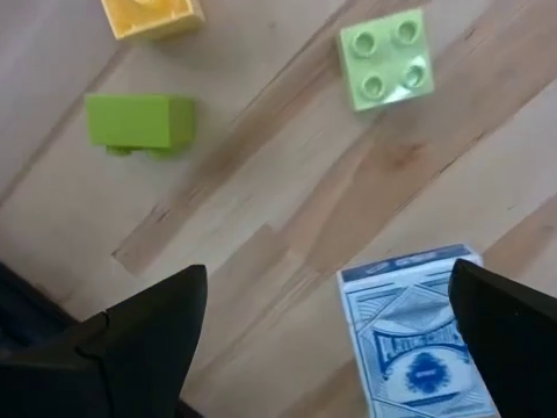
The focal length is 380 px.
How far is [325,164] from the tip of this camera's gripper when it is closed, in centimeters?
8.0

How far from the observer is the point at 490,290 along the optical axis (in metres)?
0.084

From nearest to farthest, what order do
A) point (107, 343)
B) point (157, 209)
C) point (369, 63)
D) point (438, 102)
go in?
1. point (107, 343)
2. point (369, 63)
3. point (438, 102)
4. point (157, 209)

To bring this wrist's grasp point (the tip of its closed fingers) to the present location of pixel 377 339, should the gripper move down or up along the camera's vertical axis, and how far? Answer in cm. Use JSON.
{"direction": "down", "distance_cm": 4.2}

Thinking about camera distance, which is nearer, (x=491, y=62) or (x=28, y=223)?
(x=491, y=62)

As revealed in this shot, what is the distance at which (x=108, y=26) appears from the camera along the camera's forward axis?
0.543ft

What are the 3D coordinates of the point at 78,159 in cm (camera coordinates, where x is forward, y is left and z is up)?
(18.3, 9.6, 2.4)

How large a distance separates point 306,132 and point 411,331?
10.6 cm

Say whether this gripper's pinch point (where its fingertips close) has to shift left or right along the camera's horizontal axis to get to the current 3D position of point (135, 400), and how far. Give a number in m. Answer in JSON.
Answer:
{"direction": "left", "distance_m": 0.041}

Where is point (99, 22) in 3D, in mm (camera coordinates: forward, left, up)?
(165, 77, 81)

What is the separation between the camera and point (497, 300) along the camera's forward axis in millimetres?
81

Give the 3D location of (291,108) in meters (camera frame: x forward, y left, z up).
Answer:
(0.171, -0.006, 0.045)

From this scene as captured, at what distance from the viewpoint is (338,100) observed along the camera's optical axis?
16.8 cm

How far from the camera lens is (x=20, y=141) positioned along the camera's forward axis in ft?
0.600

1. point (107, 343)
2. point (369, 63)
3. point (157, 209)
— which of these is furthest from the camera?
point (157, 209)

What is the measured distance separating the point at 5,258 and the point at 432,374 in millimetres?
227

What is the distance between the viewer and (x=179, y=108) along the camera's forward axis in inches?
6.09

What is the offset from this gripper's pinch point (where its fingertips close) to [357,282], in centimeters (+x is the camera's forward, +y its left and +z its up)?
(6.4, -2.2, -1.4)

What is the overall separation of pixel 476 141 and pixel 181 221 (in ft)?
0.478

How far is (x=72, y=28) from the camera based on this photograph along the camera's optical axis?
0.548 ft

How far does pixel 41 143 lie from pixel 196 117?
76 millimetres

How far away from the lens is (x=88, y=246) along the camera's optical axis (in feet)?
0.645

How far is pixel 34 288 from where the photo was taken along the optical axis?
0.205 m

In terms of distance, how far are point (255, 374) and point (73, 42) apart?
19.0cm

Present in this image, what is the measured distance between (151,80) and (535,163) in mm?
181

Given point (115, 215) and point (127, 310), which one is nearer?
point (127, 310)
